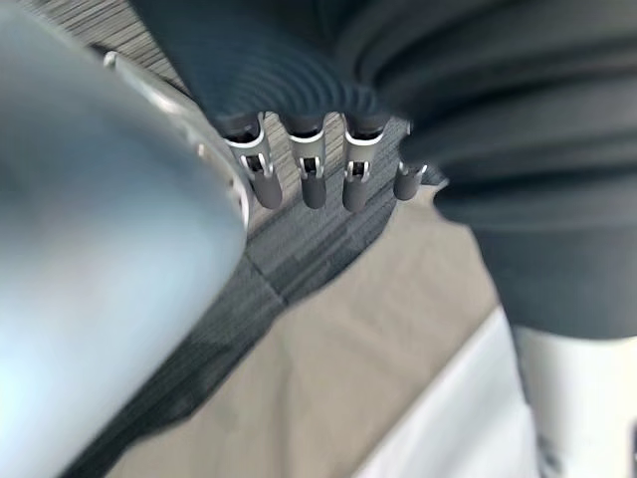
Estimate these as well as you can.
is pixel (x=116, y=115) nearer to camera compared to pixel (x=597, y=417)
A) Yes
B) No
B) No
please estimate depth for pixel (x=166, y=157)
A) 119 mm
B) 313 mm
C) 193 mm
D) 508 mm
A) 119 mm
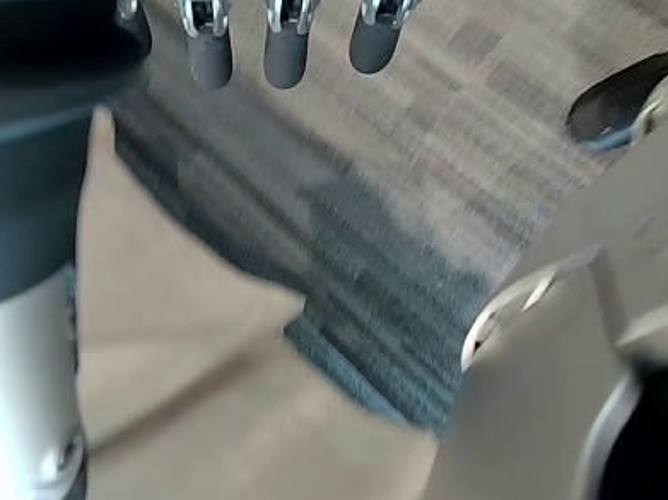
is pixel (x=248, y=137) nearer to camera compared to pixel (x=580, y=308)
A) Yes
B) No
B) No
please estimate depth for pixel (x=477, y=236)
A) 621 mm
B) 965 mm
A) 621 mm
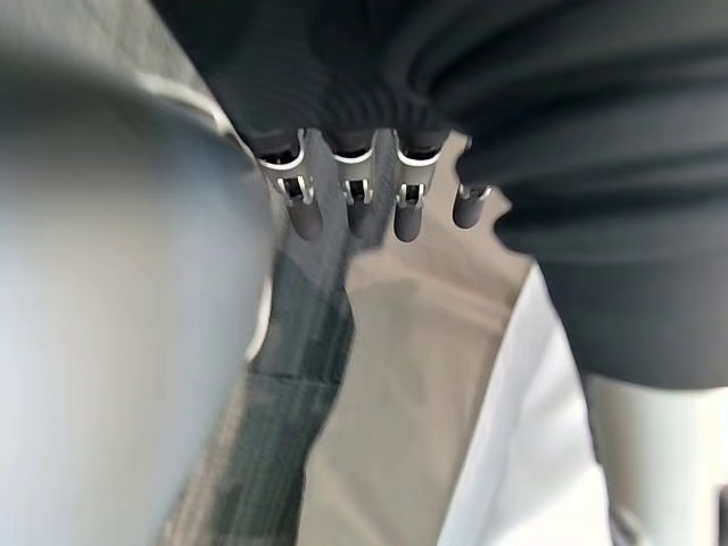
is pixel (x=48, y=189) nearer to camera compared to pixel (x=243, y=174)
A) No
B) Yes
B) Yes
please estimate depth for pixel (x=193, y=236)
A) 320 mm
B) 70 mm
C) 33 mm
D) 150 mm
D) 150 mm
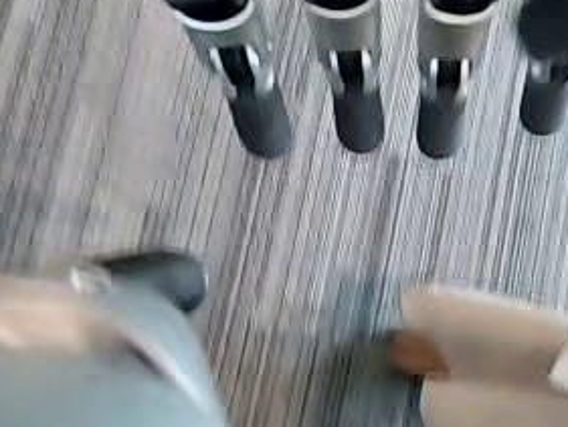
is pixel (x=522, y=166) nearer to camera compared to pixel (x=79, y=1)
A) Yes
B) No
B) No
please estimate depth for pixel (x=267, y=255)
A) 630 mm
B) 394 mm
A) 630 mm
